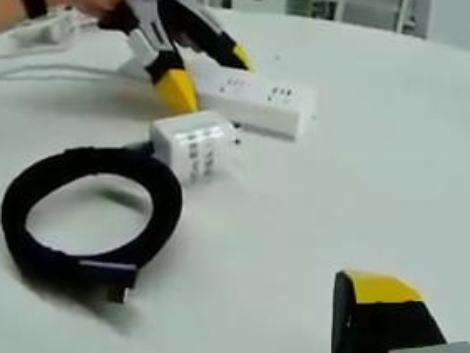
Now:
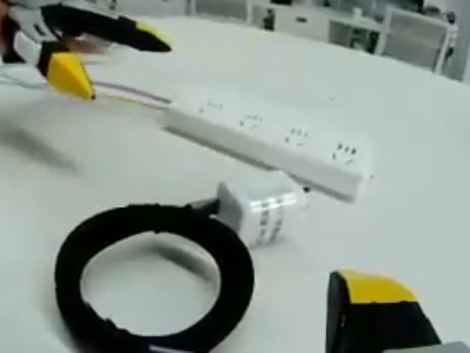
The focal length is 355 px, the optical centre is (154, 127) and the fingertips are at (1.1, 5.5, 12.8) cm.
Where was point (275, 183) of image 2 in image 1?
[203, 119]
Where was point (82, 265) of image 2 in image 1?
[27, 209]
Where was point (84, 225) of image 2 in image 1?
[25, 172]
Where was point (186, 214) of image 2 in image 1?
[121, 155]
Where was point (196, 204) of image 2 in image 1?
[131, 146]
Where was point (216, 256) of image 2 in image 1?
[149, 188]
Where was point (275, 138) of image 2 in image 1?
[210, 88]
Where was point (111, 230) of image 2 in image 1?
[52, 176]
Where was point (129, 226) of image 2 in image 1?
[69, 172]
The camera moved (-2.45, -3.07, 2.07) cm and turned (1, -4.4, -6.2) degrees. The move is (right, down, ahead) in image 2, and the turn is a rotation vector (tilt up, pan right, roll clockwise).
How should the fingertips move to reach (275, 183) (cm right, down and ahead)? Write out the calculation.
In image 1: (203, 119)
Lens distortion: small
Corrected for the turn = (203, 119) rotated by (-1, 4.4, 6.2) degrees = (231, 132)
Parallax in y = 132 - 183 = -51 px
Pixels from centre = 132 - 127 = 5 px
Depth = (focal length · move down - pixels from centre · move ahead) / parallax = (355 · (-3.07) - 5 · 2.07) / (-51) = (-1089.85 - 10.35) / (-51) = -1100.2 / (-51) = 21.6 cm
Right of the camera ≈ 7.7 cm
Down from the camera ≈ 3.6 cm
Offset = (right, down, depth) - fingertips = (7.7, 3.6, 21.6) - (1.1, 5.5, 12.8) = (6.6, -1.9, 8.8) cm
Would the fingertips close on that exact spot? no
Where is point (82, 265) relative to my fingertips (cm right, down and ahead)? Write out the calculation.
In image 1: (27, 209)
Lens distortion: too large to triangulate
Depth ≈ 17.4 cm
Right of the camera ≈ -3.8 cm
Down from the camera ≈ 7.3 cm
Offset = (right, down, depth) - fingertips = (-3.8, 7.3, 17.4) - (1.1, 5.5, 12.8) = (-4.9, 1.8, 4.6) cm
Would the fingertips close on that exact spot? no
